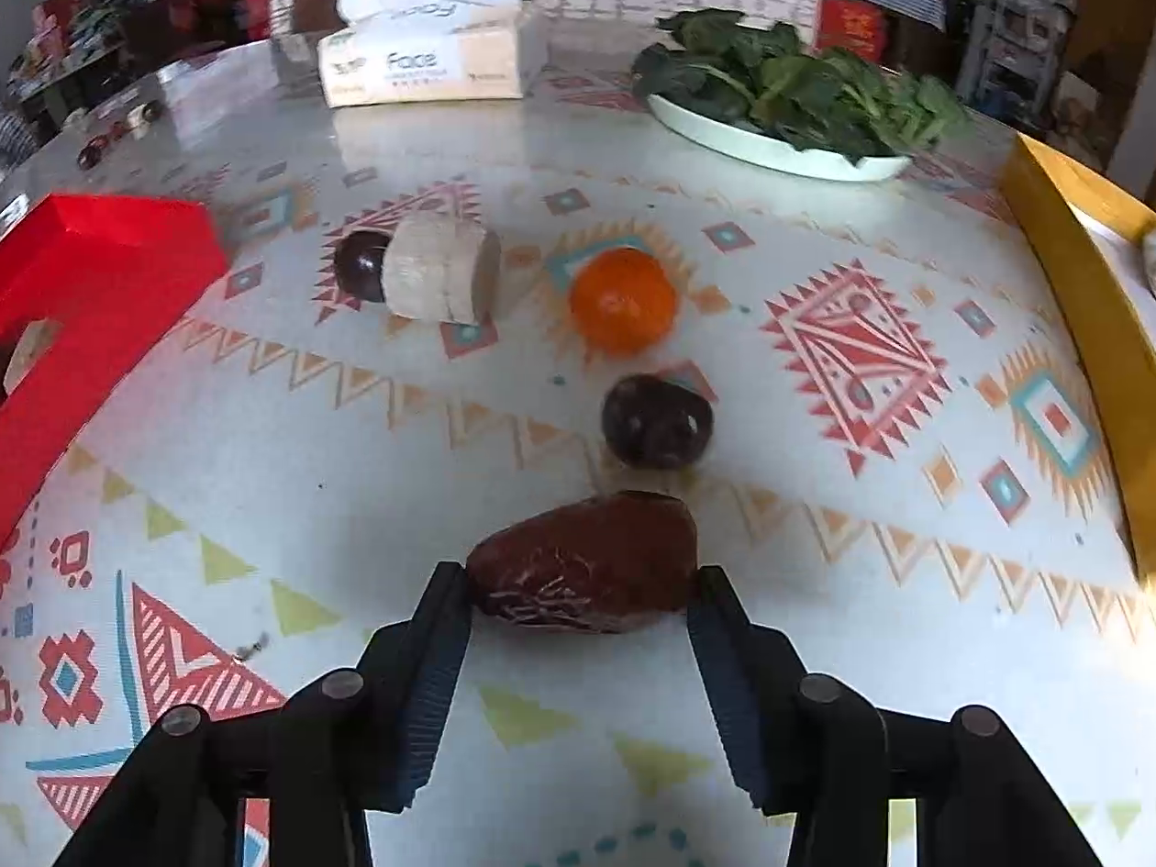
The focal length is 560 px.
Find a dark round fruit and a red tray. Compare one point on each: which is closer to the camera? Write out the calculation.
Dark round fruit: pixel (657, 426), depth: about 13.7 cm
Red tray: pixel (112, 269), depth: about 21.8 cm
Comparison: 13.7 < 21.8
Answer: dark round fruit
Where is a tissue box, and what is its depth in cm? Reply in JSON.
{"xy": [438, 50], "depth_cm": 27.9}
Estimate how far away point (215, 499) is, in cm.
14.2
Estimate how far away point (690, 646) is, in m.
0.12
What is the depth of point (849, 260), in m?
0.21
